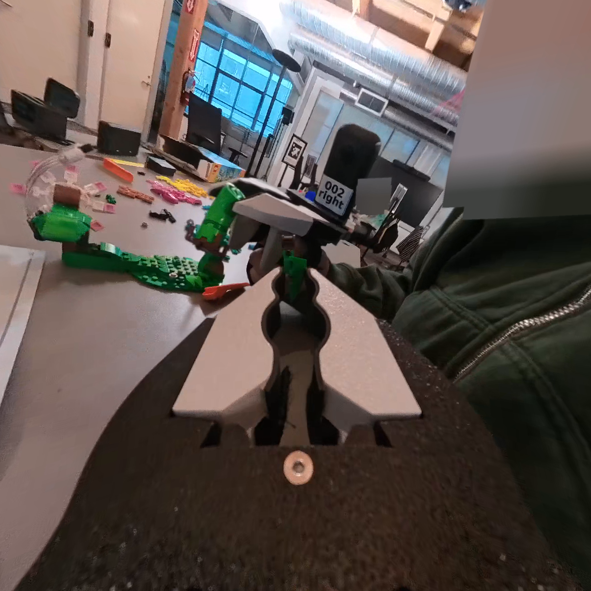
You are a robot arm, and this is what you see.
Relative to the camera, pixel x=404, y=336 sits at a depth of 0.26 meters.
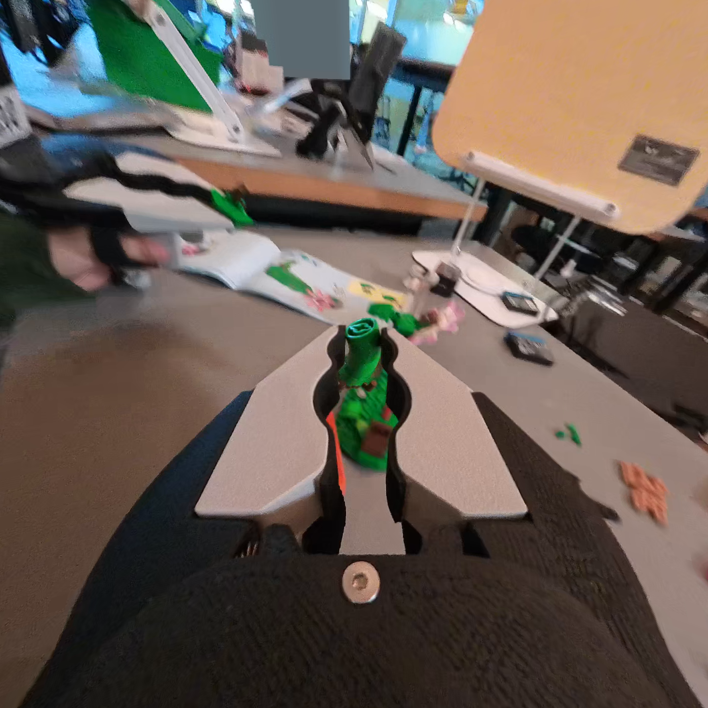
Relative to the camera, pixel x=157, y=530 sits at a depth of 0.06 meters.
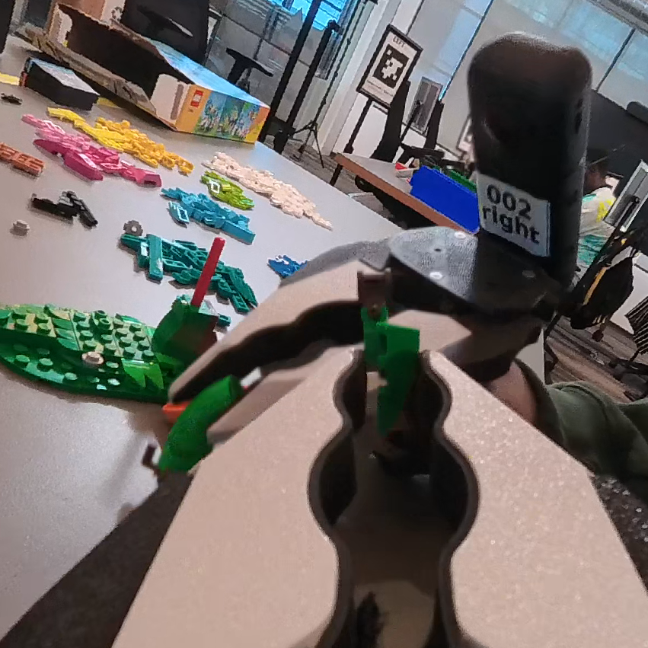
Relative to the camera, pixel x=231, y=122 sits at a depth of 0.96 meters.
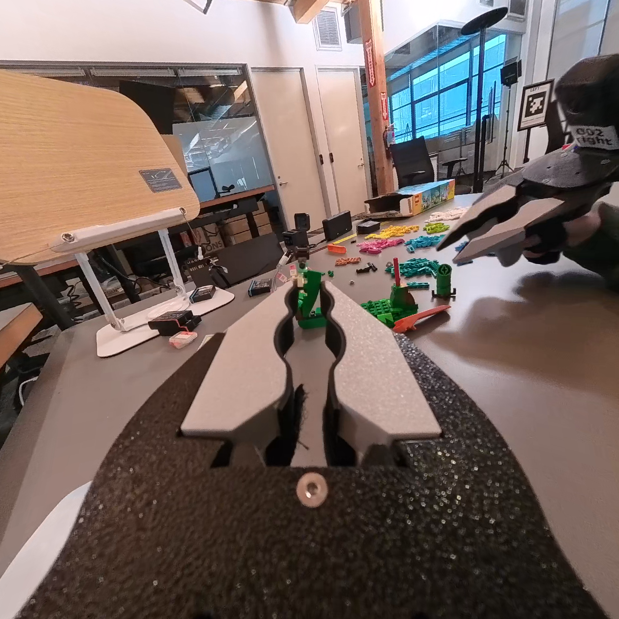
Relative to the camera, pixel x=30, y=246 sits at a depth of 0.31 meters.
